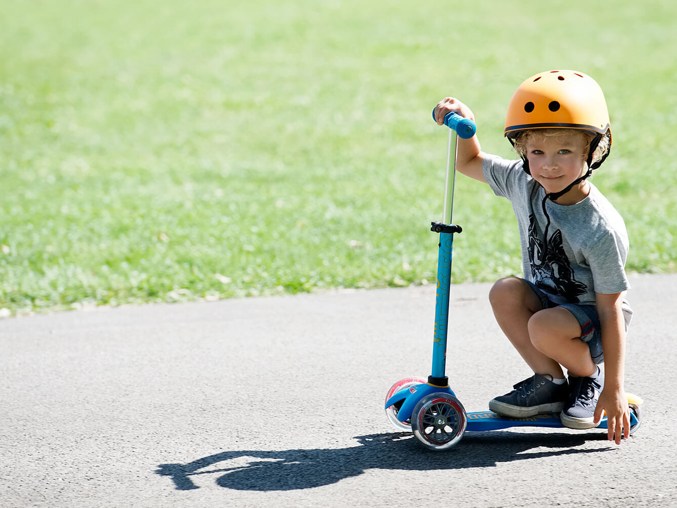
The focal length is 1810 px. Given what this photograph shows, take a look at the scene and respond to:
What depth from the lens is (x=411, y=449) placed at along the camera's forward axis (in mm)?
7471

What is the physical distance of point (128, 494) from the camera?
6777 millimetres

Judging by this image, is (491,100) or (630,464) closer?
(630,464)

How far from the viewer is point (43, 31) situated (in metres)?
39.8

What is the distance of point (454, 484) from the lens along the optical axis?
22.2 feet

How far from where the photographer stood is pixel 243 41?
1441 inches

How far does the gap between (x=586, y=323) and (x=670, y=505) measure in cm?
92

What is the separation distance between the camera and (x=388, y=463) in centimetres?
720

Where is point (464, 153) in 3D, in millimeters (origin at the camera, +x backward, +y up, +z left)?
(-7577, 424, -529)

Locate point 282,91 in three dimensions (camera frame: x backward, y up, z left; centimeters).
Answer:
(-2951, 265, 91)

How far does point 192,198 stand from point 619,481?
11.5 metres

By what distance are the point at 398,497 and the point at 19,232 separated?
9.22 m

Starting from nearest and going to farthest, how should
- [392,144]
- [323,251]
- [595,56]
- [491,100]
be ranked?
[323,251]
[392,144]
[491,100]
[595,56]

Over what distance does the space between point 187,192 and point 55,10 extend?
2846 cm

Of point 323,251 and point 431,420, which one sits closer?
point 431,420

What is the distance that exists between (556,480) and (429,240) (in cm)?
803

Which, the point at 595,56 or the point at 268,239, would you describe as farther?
the point at 595,56

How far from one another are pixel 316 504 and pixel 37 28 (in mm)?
35174

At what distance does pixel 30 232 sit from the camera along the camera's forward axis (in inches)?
604

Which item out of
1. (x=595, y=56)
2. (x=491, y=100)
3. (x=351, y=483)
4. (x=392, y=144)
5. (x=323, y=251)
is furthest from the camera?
(x=595, y=56)

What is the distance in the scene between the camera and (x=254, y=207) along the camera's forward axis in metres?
17.1

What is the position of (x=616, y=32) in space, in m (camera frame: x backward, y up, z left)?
(-36.78, 4.54, -5.69)

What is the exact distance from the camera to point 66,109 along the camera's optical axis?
2709 cm
